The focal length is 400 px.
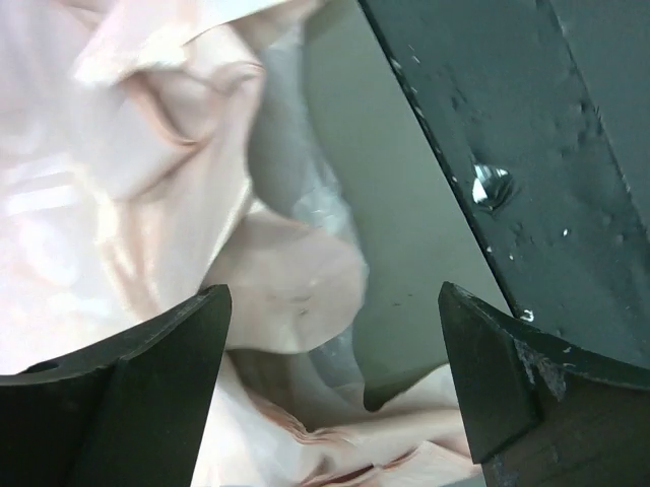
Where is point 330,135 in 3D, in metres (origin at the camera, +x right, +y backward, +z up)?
(0.000, -0.184, 0.051)

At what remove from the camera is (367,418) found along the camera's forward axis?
0.735ft

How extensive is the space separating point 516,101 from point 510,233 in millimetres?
57

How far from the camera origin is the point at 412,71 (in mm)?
169

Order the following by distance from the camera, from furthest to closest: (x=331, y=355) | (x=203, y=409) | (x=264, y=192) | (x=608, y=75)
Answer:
(x=331, y=355) → (x=264, y=192) → (x=608, y=75) → (x=203, y=409)

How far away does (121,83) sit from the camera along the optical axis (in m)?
0.162

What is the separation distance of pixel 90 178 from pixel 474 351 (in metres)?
0.197

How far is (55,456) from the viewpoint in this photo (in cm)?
6.2

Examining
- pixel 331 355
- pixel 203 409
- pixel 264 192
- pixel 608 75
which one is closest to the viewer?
pixel 203 409

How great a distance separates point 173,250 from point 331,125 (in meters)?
0.096

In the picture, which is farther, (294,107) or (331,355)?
(331,355)

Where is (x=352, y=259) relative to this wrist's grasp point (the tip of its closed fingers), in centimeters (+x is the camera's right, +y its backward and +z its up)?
(1.0, -4.4, 1.2)

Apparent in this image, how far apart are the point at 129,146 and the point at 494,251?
174 millimetres

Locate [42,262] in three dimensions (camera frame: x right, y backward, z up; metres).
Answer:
(-0.167, -0.228, -0.011)

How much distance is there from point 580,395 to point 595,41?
149 mm

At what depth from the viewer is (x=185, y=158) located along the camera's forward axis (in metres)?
0.178

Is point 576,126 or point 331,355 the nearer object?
point 576,126

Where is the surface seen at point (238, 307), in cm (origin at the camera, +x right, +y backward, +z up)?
(-4.5, -19.5, -3.1)

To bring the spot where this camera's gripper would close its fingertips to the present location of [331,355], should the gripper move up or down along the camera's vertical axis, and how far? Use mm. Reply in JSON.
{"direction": "down", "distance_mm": 42}

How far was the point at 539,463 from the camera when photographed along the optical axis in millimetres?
77

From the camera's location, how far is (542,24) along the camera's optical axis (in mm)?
154

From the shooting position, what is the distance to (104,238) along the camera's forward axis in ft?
0.678

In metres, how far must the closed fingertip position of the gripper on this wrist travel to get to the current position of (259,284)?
0.056

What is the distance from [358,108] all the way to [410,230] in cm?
6.2

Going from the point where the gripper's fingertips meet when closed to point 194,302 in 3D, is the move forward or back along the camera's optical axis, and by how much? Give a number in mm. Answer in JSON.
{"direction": "back", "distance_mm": 26}

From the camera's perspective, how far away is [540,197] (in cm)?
17.3
